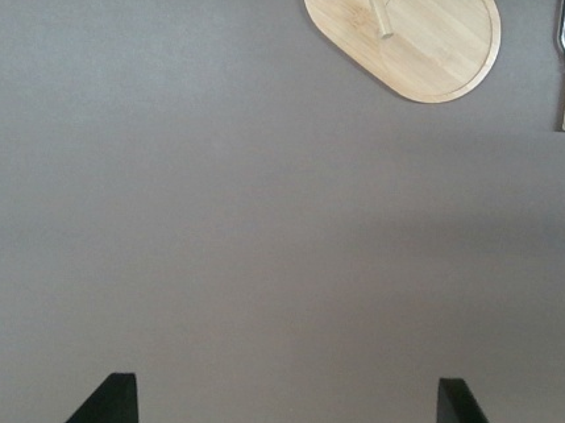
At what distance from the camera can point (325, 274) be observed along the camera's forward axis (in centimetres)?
58.8

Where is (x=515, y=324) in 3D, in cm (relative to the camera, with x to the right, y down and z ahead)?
(28.1, 13.7, 59.3)

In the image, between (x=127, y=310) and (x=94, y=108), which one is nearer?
(x=94, y=108)

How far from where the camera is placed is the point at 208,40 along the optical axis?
536 mm

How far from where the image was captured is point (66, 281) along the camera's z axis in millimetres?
603

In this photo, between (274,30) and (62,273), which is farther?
(62,273)

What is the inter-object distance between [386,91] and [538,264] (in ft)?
0.883

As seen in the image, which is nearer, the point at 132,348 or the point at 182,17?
the point at 182,17

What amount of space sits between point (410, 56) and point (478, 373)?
0.387 metres

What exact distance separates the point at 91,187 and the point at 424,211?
371 millimetres

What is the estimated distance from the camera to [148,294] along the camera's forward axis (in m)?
0.603

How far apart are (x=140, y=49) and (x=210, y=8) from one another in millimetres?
84

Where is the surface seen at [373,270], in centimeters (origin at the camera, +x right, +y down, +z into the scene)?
(10.6, 6.9, 58.5)

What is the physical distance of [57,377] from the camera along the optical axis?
0.632 metres

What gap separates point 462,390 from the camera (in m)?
0.134

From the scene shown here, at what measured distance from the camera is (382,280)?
58.7cm

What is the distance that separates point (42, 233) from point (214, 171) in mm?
207

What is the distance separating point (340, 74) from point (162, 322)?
34.8 centimetres

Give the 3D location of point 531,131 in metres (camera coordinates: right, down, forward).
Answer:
(0.274, -0.088, 0.541)

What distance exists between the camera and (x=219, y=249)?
0.587m

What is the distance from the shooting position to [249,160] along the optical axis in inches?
22.12
